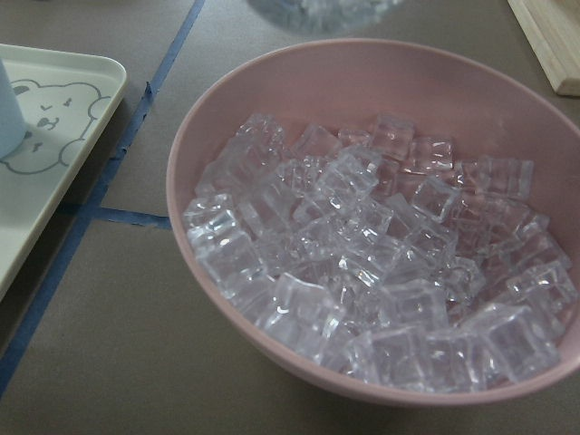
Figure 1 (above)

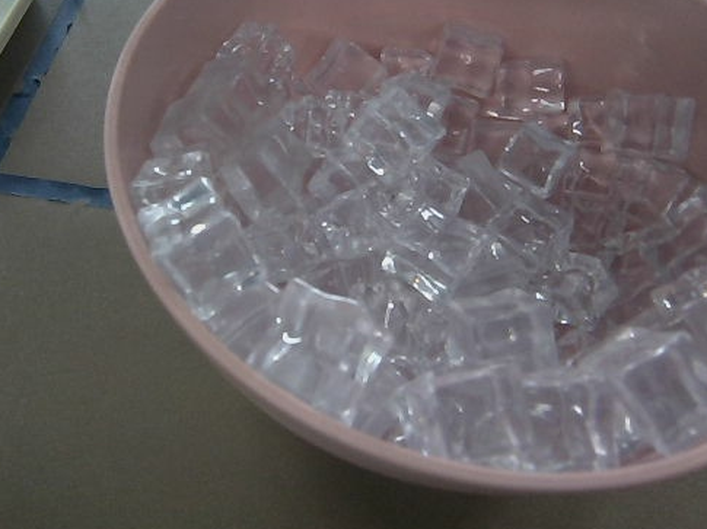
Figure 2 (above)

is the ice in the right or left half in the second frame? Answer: right
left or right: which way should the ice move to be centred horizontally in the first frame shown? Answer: left
